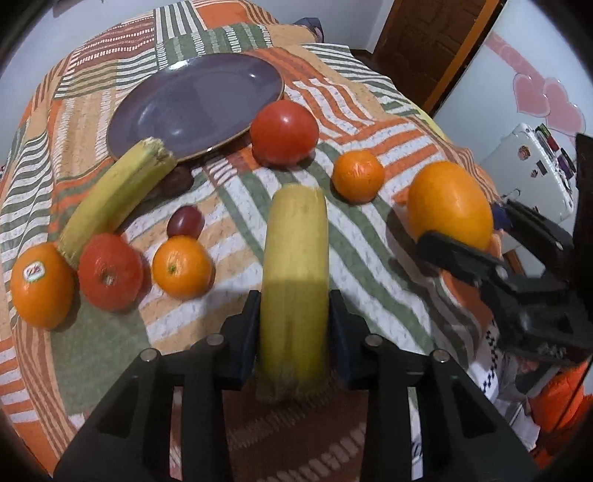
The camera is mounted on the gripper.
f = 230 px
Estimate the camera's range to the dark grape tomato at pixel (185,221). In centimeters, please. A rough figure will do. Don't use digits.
Twelve centimetres
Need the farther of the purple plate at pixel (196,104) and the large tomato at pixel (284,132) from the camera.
The purple plate
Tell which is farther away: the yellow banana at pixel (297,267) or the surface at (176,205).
The surface at (176,205)
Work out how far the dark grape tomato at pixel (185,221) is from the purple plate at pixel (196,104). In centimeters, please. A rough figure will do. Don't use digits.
Thirteen centimetres
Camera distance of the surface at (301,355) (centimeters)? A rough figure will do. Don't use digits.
Eight centimetres
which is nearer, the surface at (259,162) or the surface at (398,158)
The surface at (259,162)
